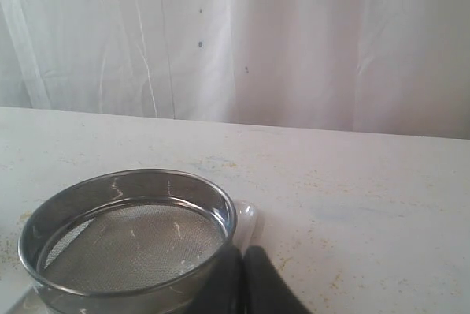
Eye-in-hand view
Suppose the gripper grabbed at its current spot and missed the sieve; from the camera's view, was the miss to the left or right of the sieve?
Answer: Right
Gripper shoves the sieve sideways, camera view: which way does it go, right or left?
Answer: Left
